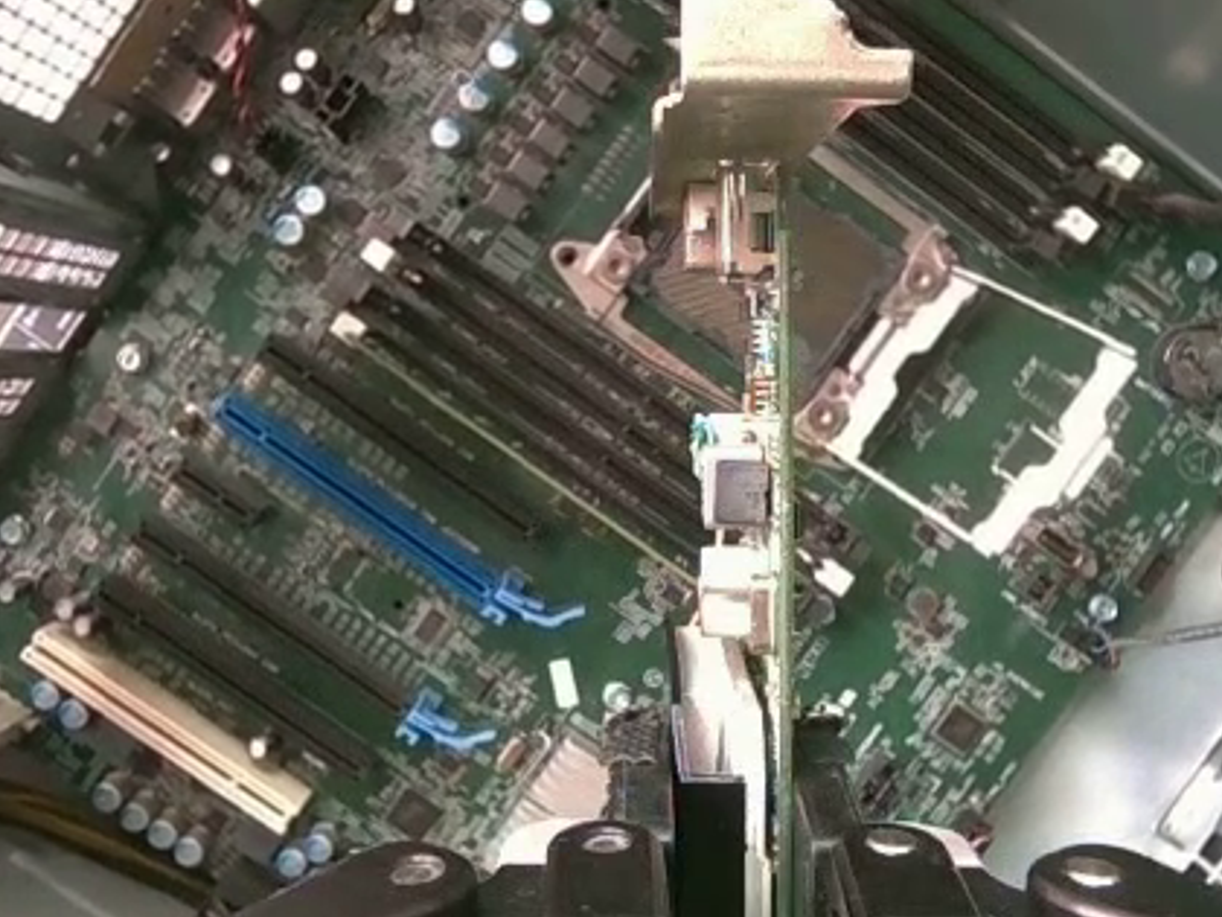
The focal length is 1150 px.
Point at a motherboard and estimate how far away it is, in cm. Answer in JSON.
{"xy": [330, 569], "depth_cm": 32.0}
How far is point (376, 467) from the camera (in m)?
0.318
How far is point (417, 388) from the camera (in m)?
0.288
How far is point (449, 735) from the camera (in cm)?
31.2
